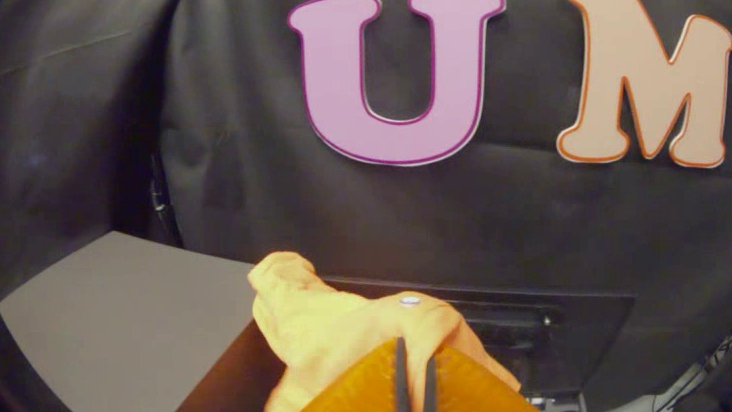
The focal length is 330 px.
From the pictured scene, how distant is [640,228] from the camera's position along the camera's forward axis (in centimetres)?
37.6

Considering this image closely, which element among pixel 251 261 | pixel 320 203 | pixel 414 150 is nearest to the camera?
pixel 414 150

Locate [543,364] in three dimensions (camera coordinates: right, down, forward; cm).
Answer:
(20.3, 22.1, 30.6)

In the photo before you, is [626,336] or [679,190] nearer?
[679,190]

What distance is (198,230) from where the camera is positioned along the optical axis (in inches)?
25.52

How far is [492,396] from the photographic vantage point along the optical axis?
8.1 centimetres

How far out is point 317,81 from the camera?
46.6cm

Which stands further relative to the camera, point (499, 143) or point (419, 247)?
point (419, 247)

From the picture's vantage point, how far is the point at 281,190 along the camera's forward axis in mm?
567

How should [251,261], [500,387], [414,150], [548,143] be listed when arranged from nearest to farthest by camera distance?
[500,387] < [548,143] < [414,150] < [251,261]

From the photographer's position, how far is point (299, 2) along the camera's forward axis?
0.417 m

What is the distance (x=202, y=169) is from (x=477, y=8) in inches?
22.25

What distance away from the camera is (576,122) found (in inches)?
13.48

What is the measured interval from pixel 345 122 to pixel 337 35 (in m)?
0.154

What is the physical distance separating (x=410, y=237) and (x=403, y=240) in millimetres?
14

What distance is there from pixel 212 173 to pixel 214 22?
1.095 ft

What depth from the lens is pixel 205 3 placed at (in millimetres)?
453

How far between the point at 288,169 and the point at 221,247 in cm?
27.0

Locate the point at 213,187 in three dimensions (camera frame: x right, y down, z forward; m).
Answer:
(-0.304, -0.042, 0.601)

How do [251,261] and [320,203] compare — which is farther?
[251,261]

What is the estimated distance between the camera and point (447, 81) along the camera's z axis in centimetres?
38.6

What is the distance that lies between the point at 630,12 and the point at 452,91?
11.41 inches

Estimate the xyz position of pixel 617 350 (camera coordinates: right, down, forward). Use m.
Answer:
(0.516, 0.360, 0.476)
